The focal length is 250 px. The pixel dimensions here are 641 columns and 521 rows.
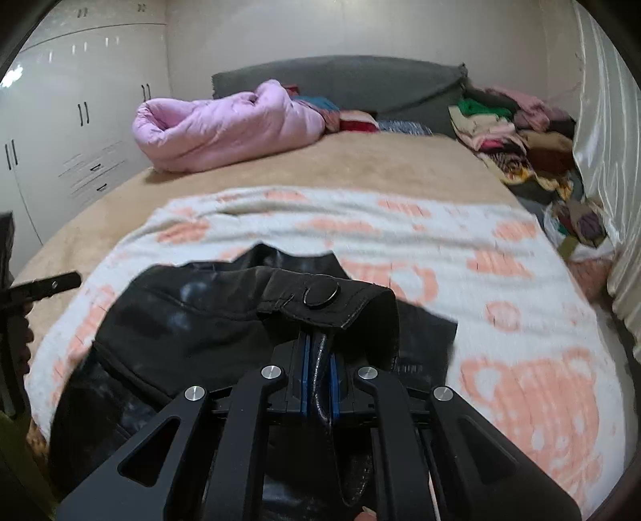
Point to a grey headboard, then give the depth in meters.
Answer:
(361, 84), 1.472 meters

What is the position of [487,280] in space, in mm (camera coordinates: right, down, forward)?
(276, 28, 335)

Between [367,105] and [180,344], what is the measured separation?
1.890m

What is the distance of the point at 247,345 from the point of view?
24.8 centimetres

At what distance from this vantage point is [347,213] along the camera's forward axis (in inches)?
20.10

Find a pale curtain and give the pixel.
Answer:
(609, 120)

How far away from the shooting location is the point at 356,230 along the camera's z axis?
456 mm

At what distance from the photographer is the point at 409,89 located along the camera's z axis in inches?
54.55

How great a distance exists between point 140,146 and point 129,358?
103.2 centimetres

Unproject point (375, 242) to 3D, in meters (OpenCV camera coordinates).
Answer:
(0.099, -0.037, 0.429)

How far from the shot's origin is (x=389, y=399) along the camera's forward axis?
2.48 inches

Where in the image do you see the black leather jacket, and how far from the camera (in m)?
[224, 321], 0.267 m

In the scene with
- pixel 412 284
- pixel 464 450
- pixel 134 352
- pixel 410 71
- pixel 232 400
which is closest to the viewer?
pixel 464 450

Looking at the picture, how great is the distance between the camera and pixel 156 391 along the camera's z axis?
0.187m

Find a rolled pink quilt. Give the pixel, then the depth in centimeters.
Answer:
[224,124], 81.7 centimeters

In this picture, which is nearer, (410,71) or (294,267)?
(294,267)

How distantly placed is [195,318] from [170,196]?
25.70 inches

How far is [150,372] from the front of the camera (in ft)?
0.661

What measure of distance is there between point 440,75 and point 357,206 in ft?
5.467

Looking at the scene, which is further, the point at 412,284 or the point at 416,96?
the point at 416,96

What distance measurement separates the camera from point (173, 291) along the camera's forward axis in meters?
0.298
